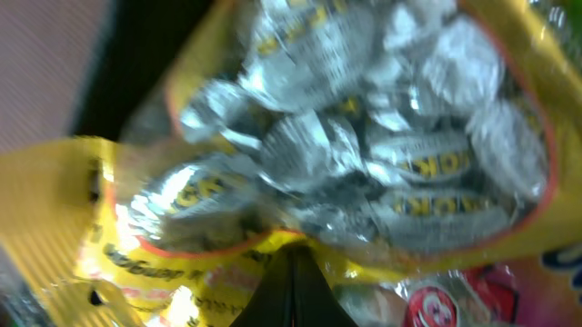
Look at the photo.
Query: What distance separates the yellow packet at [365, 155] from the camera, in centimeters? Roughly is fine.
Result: The camera sees the yellow packet at [365, 155] at a depth of 7 cm.
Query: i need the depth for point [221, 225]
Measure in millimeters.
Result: The z-distance from the camera to point [221, 225] is 86 mm.
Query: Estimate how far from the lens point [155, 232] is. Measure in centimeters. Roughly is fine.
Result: The distance from the camera to point [155, 232] is 9 cm.
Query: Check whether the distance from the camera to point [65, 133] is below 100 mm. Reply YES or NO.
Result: NO
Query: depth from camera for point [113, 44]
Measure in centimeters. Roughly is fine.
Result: The range from the camera to point [113, 44] is 16 cm.
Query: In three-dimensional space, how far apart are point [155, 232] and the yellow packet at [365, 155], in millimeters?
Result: The actual distance between point [155, 232] and the yellow packet at [365, 155] is close to 64 mm.
